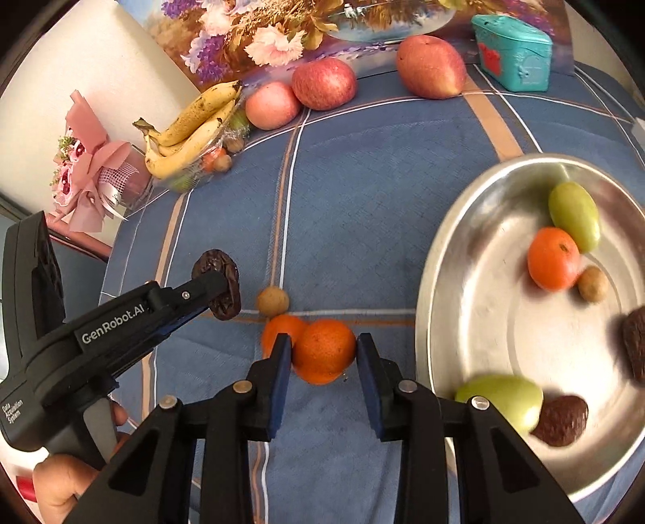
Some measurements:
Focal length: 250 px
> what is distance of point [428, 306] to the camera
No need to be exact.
120 mm
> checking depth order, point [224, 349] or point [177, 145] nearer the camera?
point [224, 349]
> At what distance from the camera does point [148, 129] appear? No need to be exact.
285 mm
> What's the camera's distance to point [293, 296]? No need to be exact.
196 mm
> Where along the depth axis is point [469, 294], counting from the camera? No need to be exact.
135 mm
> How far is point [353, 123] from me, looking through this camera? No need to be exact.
222 mm
